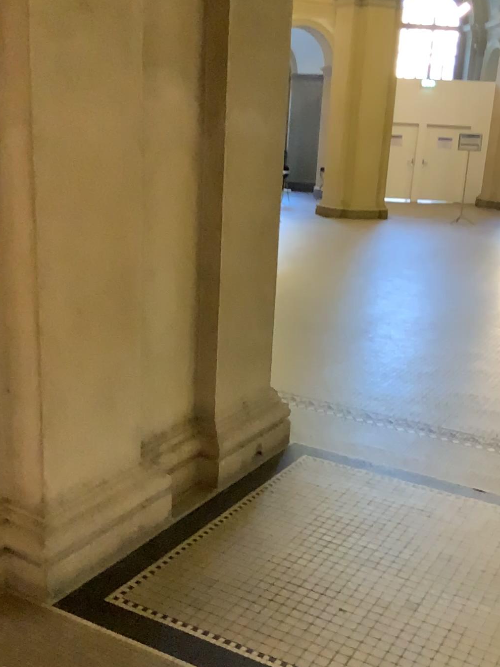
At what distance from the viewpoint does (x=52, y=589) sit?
104 inches

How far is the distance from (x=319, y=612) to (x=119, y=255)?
1.43 m

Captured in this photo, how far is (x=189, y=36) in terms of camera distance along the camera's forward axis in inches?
124

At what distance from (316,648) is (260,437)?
1506mm

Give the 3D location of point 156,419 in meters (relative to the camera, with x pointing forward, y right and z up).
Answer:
(3.26, -0.39, -0.35)

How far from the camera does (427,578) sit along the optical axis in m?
2.86

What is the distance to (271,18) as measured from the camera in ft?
11.3

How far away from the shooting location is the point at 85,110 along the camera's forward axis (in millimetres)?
2558

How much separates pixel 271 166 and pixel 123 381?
1.29 m

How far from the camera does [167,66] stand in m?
3.04

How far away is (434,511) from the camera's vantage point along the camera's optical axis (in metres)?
3.41

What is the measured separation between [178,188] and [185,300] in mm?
467

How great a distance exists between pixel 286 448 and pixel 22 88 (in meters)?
2.27

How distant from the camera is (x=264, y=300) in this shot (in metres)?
3.86

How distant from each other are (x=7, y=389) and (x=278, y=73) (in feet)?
6.13

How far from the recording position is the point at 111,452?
117 inches

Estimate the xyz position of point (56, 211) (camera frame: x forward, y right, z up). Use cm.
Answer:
(250, -61, 38)

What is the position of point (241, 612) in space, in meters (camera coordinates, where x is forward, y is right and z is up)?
(2.61, -0.03, -0.94)
